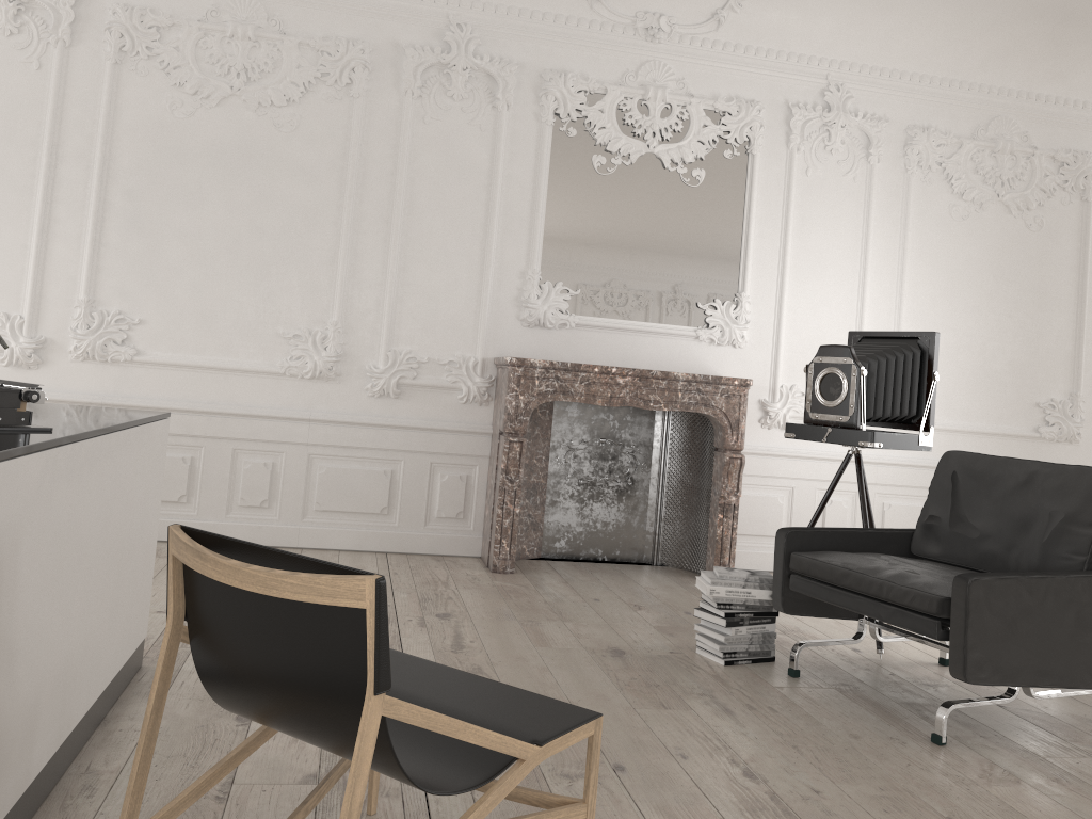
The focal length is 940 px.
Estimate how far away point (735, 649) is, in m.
4.061
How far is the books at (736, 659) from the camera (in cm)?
406.6
